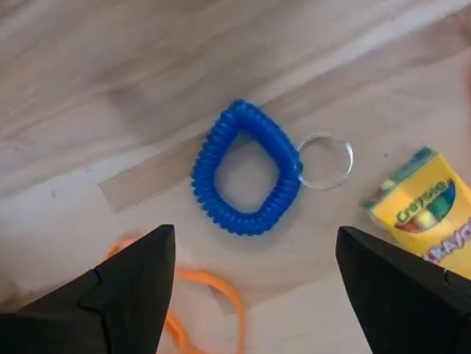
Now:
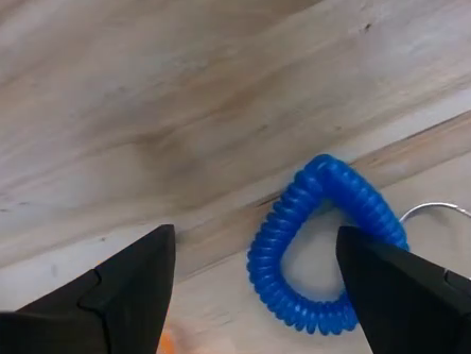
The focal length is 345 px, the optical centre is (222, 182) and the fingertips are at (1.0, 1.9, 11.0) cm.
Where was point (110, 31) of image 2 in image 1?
[92, 16]
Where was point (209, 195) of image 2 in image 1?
[163, 131]
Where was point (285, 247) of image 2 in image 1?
[214, 173]
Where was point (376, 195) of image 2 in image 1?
[280, 131]
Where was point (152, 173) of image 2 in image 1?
[122, 117]
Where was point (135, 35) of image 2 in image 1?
[108, 19]
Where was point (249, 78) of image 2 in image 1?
[187, 46]
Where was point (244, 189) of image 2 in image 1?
[189, 126]
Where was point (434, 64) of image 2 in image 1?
[314, 33]
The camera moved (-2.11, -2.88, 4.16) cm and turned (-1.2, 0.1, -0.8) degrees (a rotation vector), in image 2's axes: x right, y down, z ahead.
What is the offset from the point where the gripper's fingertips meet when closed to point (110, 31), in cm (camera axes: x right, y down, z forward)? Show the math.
In image 1: (92, 16)
Lens distortion: small
Corrected for the turn = (92, 16) rotated by (1.2, -0.1, 0.8) degrees = (92, 5)
Parallax in y = 5 − 31 = -26 px
Pixels from centre = 5 − 182 = -177 px
Depth = (focal length × move down − pixels from centre × move ahead) ÷ parallax = (345 × (-2.88) − (-177) × 4.16) ÷ (-26) = (-993.6 − (-736.32)) ÷ (-26) = -257.28 ÷ (-26) = 9.9 cm
Right of the camera = (x − centre x) × depth ÷ focal length = (110 − 222) × 9.9 ÷ 345 = -3.2 cm
Down from the camera = (y − centre y) × depth ÷ focal length = (31 − 182) × 9.9 ÷ 345 = -4.3 cm
From the fingertips = (right, down, depth) − fingertips = (-3.2, -4.3, 9.9) − (1.0, 1.9, 11.0) = (-4.2, -6.2, -1.1) cm
If I closed now, would that point be between the fingertips? no
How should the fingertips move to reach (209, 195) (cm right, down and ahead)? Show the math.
In image 1: (163, 131)
Lens distortion: small
Corrected for the turn = (163, 131) rotated by (1.2, -0.1, 0.8) degrees = (163, 123)
Parallax in y = 123 − 195 = -72 px
Pixels from centre = 123 − 182 = -59 px
Depth = (focal length × move down − pixels from centre × move ahead) ÷ parallax = (345 × (-2.88) − (-59) × 4.16) ÷ (-72) = (-993.6 − (-245.44)) ÷ (-72) = -748.16 ÷ (-72) = 10.4 cm
Right of the camera = (x − centre x) × depth ÷ focal length = (209 − 222) × 10.4 ÷ 345 = -0.4 cm
Down from the camera = (y − centre y) × depth ÷ focal length = (195 − 182) × 10.4 ÷ 345 = 0.4 cm
From the fingertips = (right, down, depth) − fingertips = (-0.4, 0.4, 10.4) − (1.0, 1.9, 11.0) = (-1.4, -1.5, -0.6) cm
If I closed now, would that point be between the fingertips? maybe
